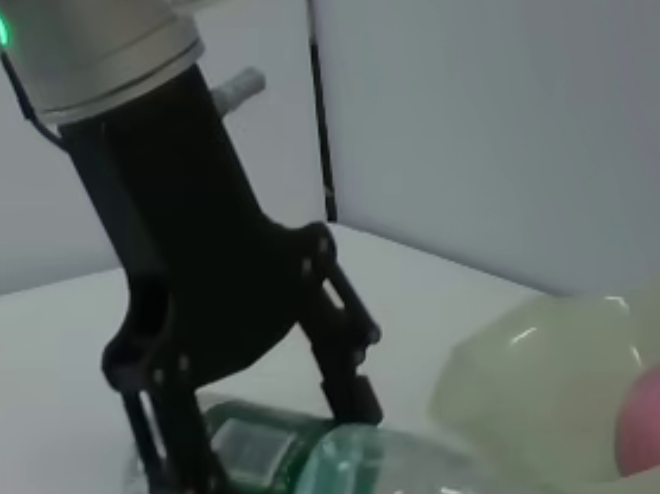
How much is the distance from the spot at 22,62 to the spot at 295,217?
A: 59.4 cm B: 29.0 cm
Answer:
A
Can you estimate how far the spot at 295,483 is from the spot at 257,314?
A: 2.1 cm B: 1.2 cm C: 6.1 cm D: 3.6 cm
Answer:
C
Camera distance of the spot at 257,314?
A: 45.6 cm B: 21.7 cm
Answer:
A
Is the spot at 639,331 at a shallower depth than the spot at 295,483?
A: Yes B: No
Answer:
B
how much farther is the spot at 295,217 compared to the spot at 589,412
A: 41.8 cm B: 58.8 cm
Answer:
A
